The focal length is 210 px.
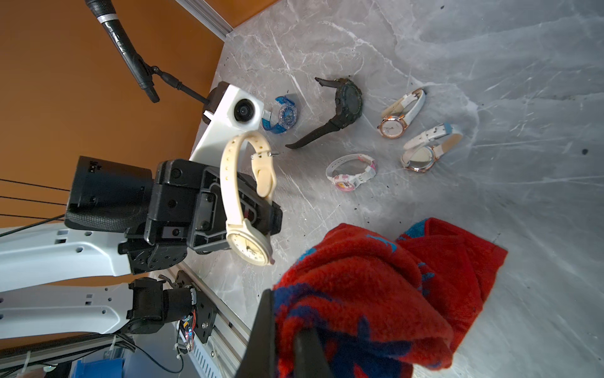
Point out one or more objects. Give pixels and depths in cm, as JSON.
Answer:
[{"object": "cream watch", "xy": [230, 196], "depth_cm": 12.6}]

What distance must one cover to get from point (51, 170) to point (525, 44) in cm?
89.7

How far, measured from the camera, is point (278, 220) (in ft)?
0.471

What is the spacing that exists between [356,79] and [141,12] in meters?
0.674

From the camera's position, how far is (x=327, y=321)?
0.246 ft

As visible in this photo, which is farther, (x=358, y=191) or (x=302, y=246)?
(x=302, y=246)

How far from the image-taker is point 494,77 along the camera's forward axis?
9.16 inches

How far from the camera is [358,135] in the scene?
325 mm

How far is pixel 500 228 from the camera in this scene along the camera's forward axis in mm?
203

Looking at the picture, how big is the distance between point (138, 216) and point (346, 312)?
0.732 feet

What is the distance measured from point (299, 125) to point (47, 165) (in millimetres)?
621

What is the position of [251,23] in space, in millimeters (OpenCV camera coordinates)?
(-135, -461, 649)

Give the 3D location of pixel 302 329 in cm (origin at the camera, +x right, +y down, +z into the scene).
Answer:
(0.2, 4.7, 7.4)

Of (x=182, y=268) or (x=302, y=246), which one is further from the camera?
(x=182, y=268)

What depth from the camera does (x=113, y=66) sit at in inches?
22.72

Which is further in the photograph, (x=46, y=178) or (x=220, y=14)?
(x=220, y=14)

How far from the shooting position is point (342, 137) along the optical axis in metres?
0.343

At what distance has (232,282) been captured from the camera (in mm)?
430
